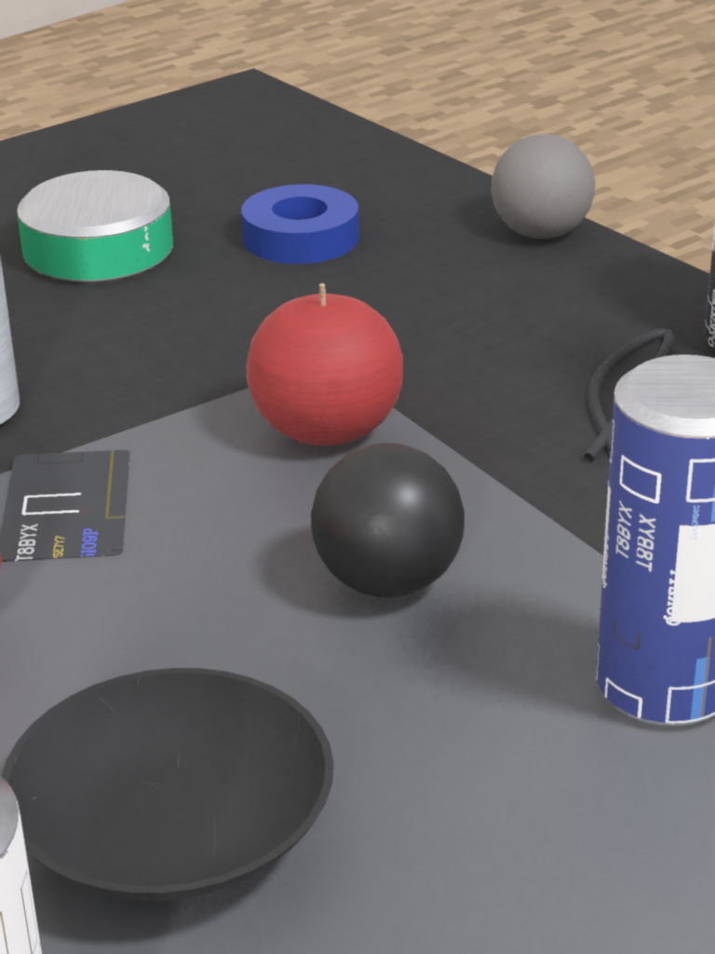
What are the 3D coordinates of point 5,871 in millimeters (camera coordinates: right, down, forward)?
(-88, 99, 459)

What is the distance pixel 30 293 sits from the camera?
101.0cm

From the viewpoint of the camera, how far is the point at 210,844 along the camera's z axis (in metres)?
0.636

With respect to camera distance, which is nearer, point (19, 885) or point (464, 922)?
point (19, 885)

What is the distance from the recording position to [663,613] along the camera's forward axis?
0.658m

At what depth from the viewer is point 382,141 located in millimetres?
1185

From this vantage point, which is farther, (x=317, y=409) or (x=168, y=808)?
(x=317, y=409)

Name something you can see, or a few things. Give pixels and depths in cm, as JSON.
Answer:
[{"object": "can", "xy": [95, 226], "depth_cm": 99.9}, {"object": "ball", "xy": [387, 520], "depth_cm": 72.2}]

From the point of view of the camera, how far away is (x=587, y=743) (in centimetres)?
68.3

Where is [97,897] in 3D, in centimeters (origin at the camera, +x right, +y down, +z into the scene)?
(-8.8, 14.2, 62.1)

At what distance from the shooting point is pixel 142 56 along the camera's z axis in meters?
3.182

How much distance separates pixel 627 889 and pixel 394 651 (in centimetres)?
15.2

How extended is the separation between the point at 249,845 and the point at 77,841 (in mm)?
60

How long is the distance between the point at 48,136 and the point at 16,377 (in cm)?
35.7

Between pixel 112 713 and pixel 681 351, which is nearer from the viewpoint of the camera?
pixel 112 713

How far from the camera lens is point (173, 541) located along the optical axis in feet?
2.624

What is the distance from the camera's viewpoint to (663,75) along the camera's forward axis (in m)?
3.057

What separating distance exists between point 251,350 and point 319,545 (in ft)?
0.452
